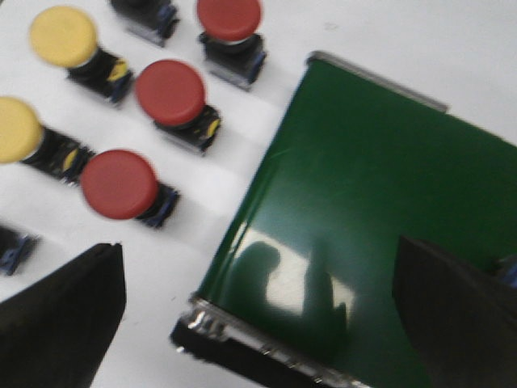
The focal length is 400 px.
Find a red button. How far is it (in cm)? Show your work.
Location: (119, 183)
Endpoints: (86, 201), (152, 168)
Span in the image = sqrt((152 - 86)^2 + (201 - 168)^2) = 74 px
Real span: about 3.6 cm
Depth = focal length * real span / span in the image = 400 * 3.6 / 74 = 19.5 cm
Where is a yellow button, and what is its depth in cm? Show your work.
Location: (63, 35)
Endpoints: (30, 36), (96, 36)
Span in the image = 96 - 30 = 66 px
Real span: about 3.6 cm
Depth = focal length * real span / span in the image = 400 * 3.6 / 66 = 21.8 cm
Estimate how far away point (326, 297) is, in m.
0.197
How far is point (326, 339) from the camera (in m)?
0.193
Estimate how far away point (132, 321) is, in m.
0.259
